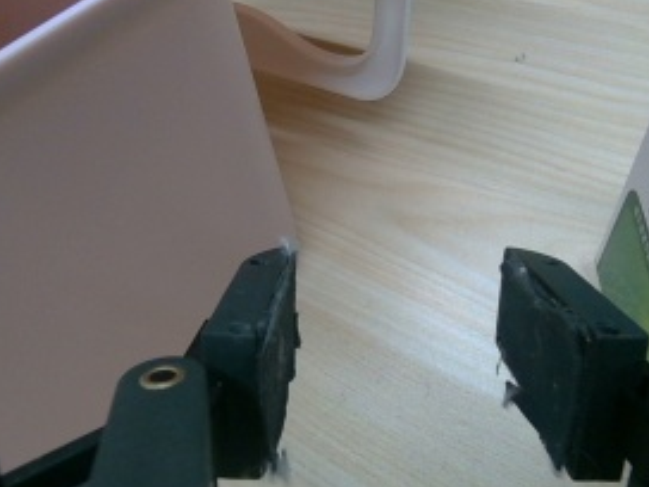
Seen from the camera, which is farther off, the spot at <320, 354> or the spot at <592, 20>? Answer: the spot at <592, 20>
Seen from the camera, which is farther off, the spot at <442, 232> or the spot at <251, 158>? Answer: the spot at <442, 232>
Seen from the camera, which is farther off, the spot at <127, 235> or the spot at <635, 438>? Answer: the spot at <127, 235>
